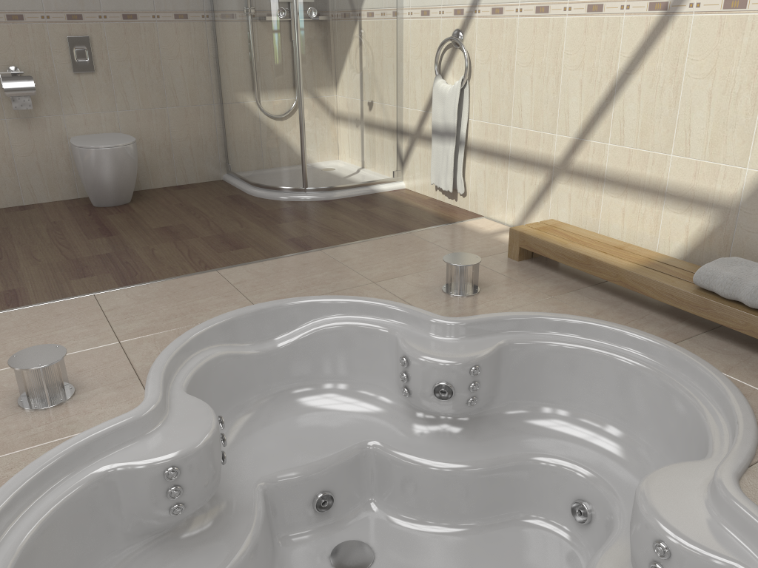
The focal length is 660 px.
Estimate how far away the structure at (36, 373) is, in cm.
186.6
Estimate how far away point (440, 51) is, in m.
3.479
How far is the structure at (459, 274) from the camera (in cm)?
258.5
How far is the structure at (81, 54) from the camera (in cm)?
380.9
